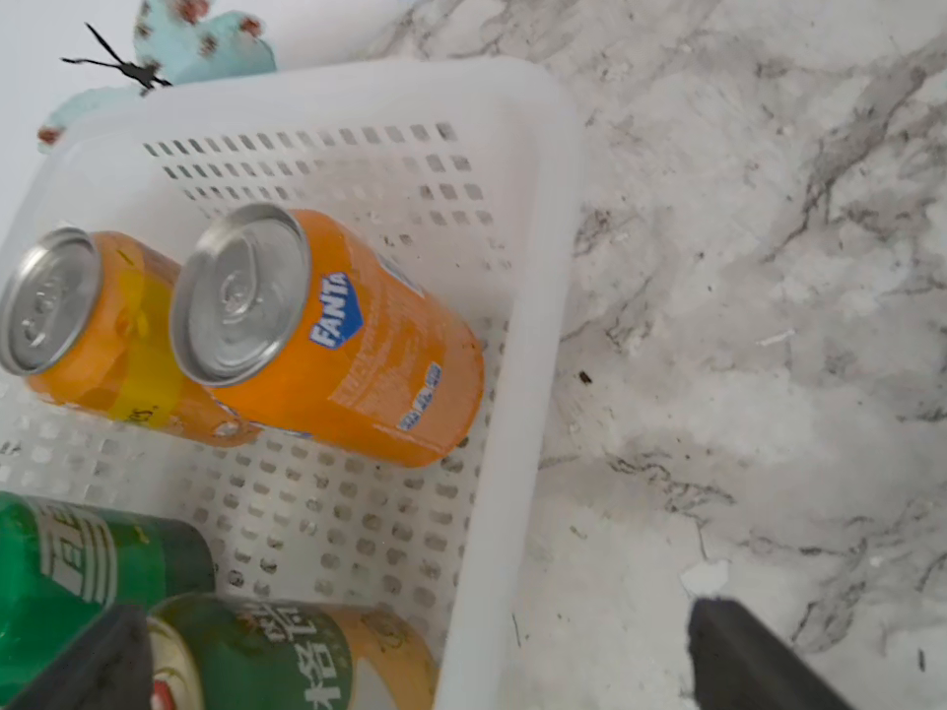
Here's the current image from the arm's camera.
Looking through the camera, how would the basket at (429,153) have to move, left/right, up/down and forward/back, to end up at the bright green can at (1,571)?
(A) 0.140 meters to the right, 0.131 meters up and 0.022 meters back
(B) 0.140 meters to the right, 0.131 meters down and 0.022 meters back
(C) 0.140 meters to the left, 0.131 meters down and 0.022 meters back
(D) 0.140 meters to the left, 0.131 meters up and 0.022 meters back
C
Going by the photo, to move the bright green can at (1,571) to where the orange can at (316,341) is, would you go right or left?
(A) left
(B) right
B
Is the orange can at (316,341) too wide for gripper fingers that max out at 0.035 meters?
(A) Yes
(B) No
A
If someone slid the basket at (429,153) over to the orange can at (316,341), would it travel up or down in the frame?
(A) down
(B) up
A
